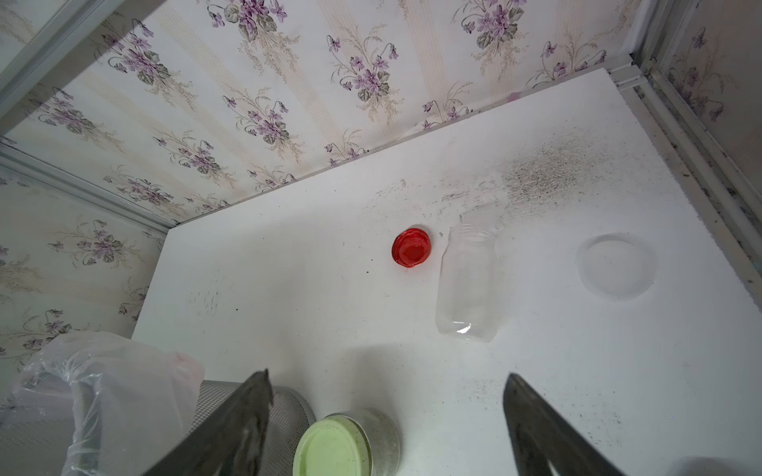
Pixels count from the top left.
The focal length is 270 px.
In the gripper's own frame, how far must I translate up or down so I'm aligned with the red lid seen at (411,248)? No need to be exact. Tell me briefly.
It's 13 cm down.
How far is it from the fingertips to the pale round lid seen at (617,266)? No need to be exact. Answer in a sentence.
The distance from the fingertips to the pale round lid seen at (617,266) is 36 cm.
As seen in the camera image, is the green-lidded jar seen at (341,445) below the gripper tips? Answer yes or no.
Yes.
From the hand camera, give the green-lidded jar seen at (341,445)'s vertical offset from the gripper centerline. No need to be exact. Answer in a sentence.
Aligning the fingers with the green-lidded jar seen at (341,445), as seen in the wrist camera, takes a vertical move of 21 cm down.
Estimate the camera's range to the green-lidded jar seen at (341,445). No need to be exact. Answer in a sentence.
The estimated depth of the green-lidded jar seen at (341,445) from the camera is 27 cm.
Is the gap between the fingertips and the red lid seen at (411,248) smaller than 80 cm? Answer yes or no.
yes
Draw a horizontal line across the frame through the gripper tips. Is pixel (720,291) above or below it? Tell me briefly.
In the frame, pixel (720,291) is above the gripper tips.
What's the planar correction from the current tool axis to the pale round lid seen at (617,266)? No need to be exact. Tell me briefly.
Move the gripper 28 cm right and 9 cm down.
